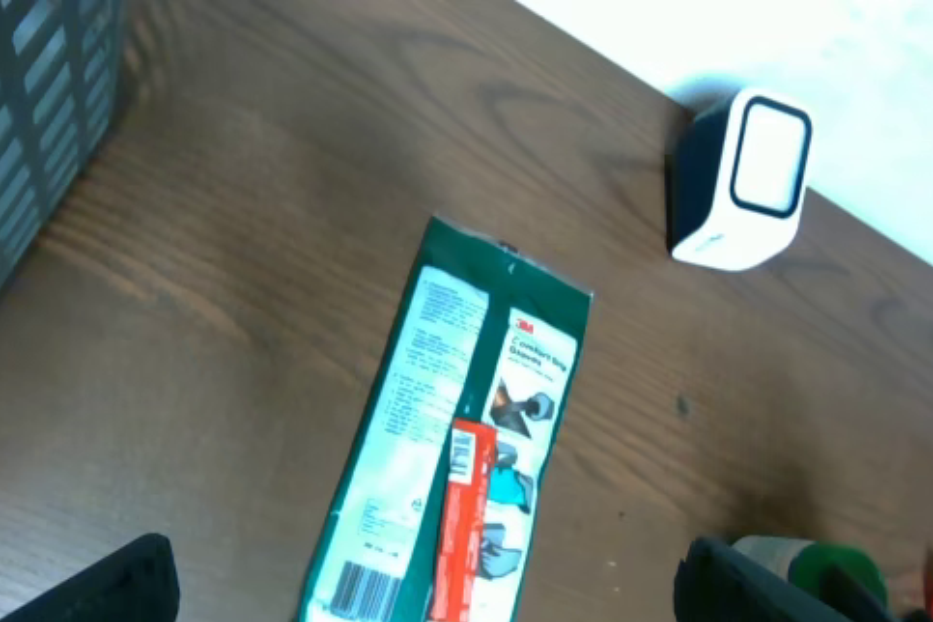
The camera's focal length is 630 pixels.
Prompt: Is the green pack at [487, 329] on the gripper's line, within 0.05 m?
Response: No

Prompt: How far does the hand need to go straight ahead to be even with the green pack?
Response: About 0.323 m

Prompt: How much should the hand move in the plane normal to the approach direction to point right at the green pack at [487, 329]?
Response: Right by 0.045 m; down by 0.107 m

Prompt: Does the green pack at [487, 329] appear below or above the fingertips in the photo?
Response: Above

